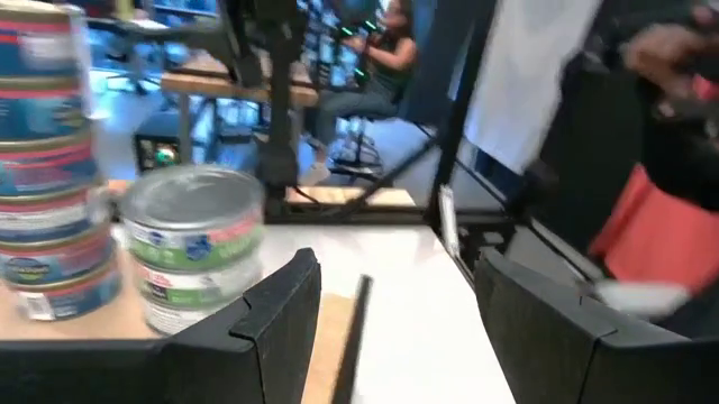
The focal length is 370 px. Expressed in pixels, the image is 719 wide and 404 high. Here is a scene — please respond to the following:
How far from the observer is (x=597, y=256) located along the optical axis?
2203 mm

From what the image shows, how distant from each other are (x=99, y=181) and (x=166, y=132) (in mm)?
1930

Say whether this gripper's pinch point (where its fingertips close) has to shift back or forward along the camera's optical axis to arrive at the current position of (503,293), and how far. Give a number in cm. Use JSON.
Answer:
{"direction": "back", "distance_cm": 2.3}

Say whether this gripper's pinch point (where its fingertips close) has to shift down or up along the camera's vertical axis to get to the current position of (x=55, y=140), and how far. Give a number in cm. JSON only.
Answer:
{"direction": "up", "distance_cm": 6.6}

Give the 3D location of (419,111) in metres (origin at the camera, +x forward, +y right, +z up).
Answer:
(3.940, 0.613, 1.020)

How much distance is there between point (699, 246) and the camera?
165.5 centimetres

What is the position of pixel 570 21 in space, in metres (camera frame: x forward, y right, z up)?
(2.410, 1.386, 1.232)

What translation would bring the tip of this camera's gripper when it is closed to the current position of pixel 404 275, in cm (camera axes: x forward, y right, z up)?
(57.8, 6.9, -11.3)

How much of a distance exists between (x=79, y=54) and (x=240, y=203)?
167mm

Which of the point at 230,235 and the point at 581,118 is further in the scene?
the point at 581,118

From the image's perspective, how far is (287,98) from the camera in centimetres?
64.4

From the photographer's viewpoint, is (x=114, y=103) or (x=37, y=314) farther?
(x=114, y=103)

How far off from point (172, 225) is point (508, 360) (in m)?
0.187

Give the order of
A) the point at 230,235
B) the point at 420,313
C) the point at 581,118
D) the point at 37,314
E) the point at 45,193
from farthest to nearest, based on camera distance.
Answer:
the point at 581,118
the point at 420,313
the point at 37,314
the point at 45,193
the point at 230,235

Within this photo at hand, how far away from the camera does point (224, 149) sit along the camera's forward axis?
2.908 metres

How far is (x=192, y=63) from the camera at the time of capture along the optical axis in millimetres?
1922

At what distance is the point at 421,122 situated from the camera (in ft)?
13.154

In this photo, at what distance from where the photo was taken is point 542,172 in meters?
0.839

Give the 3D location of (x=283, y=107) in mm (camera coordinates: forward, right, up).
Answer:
(653, -142, 177)

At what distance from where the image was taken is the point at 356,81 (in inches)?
90.39

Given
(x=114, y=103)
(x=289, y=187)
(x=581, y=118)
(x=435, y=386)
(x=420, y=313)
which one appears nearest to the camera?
(x=435, y=386)

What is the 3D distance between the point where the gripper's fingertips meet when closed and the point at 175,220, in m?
0.153

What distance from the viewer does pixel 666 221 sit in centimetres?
179.6

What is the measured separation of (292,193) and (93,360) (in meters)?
0.797

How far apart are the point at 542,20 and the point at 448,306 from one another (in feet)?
9.038

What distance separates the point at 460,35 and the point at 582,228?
88.68 inches
